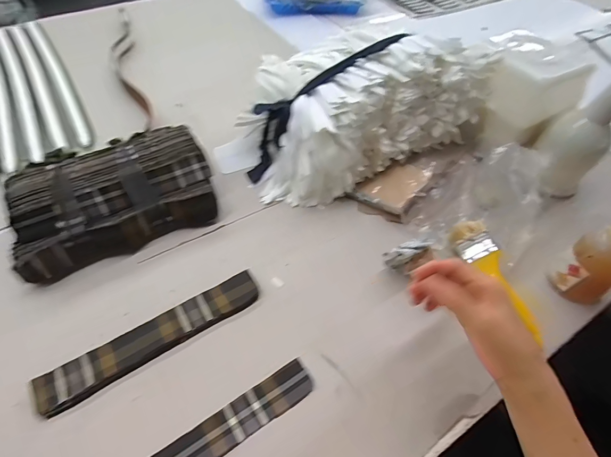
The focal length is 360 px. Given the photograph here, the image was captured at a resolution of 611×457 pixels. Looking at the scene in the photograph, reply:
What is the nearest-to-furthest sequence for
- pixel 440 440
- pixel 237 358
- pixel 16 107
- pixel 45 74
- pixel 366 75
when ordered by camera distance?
pixel 440 440 → pixel 237 358 → pixel 366 75 → pixel 16 107 → pixel 45 74

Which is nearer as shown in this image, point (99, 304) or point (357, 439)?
point (357, 439)

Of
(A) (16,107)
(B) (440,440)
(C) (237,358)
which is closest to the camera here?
(B) (440,440)

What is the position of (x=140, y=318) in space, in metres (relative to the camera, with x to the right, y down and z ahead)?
(-0.206, 0.112, 0.446)

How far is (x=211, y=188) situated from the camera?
54.4cm

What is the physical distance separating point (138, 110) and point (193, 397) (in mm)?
568

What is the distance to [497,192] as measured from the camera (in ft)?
1.78

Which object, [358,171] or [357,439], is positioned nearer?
[357,439]

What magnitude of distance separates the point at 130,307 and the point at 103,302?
3.8cm

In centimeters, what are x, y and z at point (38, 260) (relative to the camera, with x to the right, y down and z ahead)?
(-34.1, 4.1, 45.4)

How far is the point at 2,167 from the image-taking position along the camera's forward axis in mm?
618

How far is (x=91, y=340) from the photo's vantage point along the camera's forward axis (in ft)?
1.38

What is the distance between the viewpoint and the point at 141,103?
687 millimetres

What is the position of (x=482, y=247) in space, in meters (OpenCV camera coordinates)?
(0.239, 0.025, 0.479)

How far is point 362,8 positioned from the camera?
3.390ft

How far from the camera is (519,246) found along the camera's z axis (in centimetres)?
52.3

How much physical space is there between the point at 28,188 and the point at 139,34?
644 mm

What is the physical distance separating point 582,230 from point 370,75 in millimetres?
408

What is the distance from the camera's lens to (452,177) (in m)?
0.59

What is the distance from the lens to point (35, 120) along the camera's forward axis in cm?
70.4

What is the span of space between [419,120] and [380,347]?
1.135ft

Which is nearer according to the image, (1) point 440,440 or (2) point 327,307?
(1) point 440,440

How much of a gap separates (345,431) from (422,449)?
0.08m
